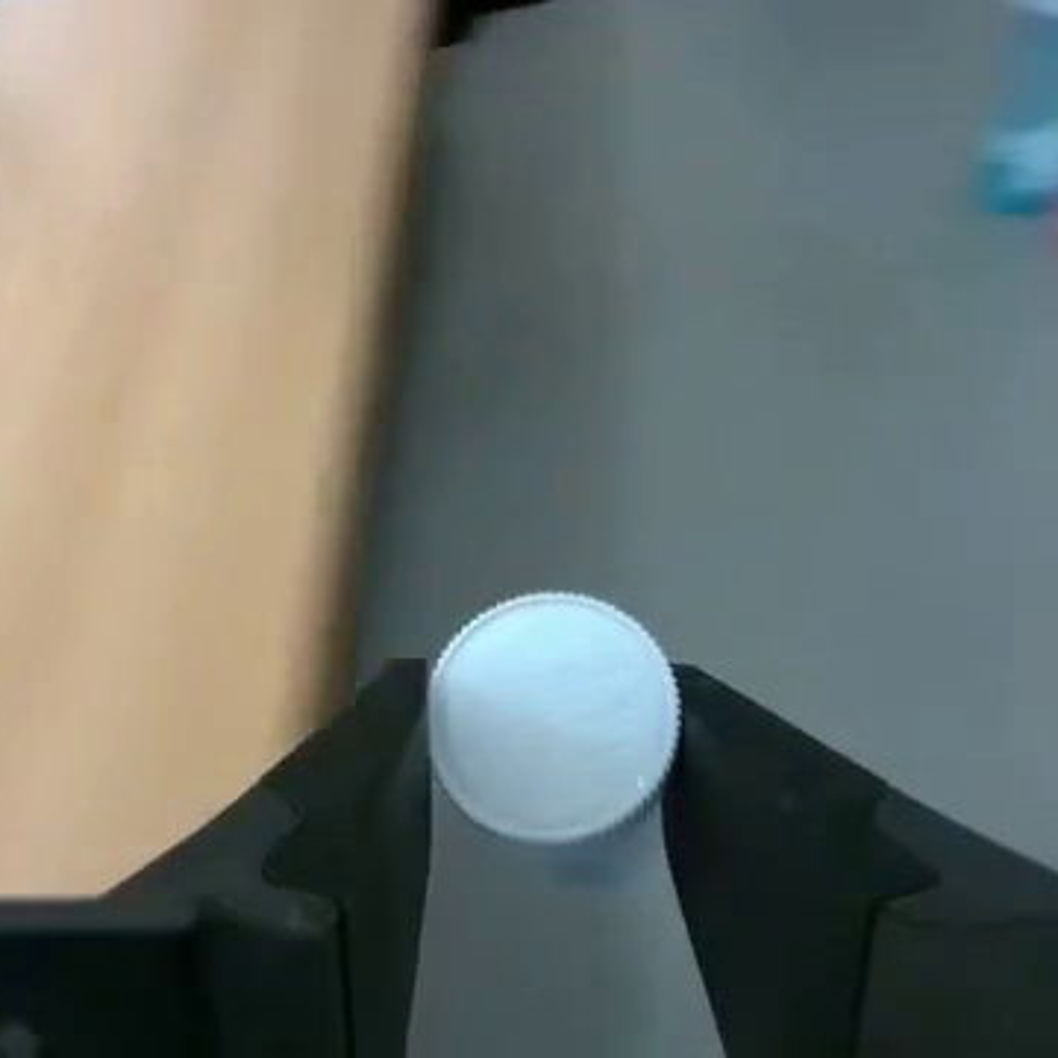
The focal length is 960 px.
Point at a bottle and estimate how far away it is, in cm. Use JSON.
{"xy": [1047, 121], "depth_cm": 22.5}
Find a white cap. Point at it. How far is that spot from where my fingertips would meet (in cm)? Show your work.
Where the fingertips would meet: pixel (546, 703), depth ≈ 11.0 cm
White cap: pixel (551, 677), depth ≈ 9.6 cm
Ahead = object depth − fingertip depth = 9.6 − 11.0 = -1.4 cm
Right of the fingertips ≈ -0.1 cm
Down from the fingertips ≈ -0.5 cm
Distance = √(ahead² + right² + down²) = √((-1.4)² + (-0.1)² + (-0.5)²) = 1.5 cm
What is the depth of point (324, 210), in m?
0.235
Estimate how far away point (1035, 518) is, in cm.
19.9
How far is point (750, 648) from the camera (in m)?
0.201
